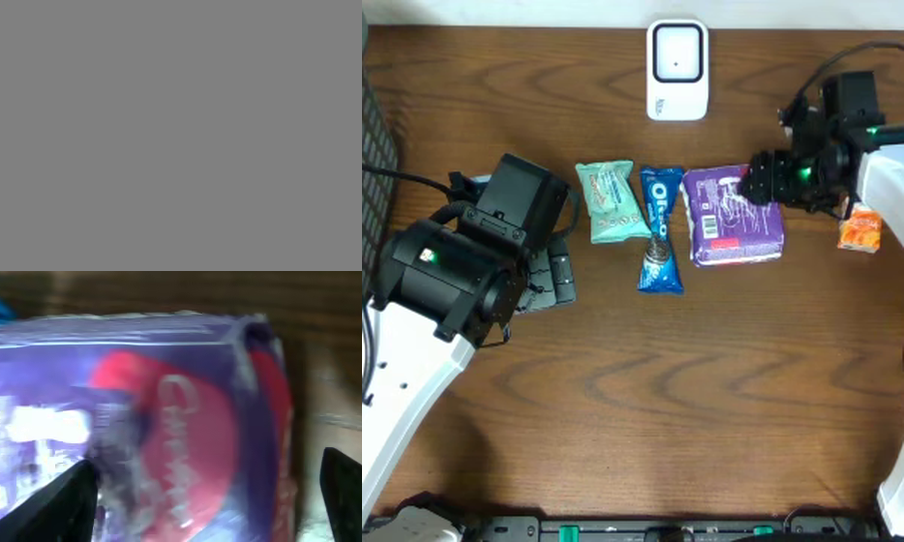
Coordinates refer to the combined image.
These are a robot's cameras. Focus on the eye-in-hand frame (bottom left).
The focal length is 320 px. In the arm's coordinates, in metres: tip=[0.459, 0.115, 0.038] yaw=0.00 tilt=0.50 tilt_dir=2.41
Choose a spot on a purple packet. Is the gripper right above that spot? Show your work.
Purple packet: pixel (136, 426)
Going straight down, the gripper lands at: (198, 481)
Error right in the picture ≈ -0.014 m
Error up in the picture ≈ 0.019 m
Picture right, in the arm's axes = (cos(yaw), sin(yaw)) = (cos(0.00), sin(0.00)) = (1.000, 0.000)
Picture up, in the arm's axes = (-sin(yaw), cos(yaw)) = (0.000, 1.000)
Move = error right × picture right + error up × picture up = -0.014 × (1.000, 0.000) + 0.019 × (0.000, 1.000) = (-0.014, 0.019) m
New position = tip + move = (0.459, 0.115) + (-0.014, 0.019) = (0.445, 0.134) m
Distance to move = √((-0.014)² + 0.019²) = 0.024 m
Lined up (within 0.02 m)? 0.024 ≥ 0.02, so no
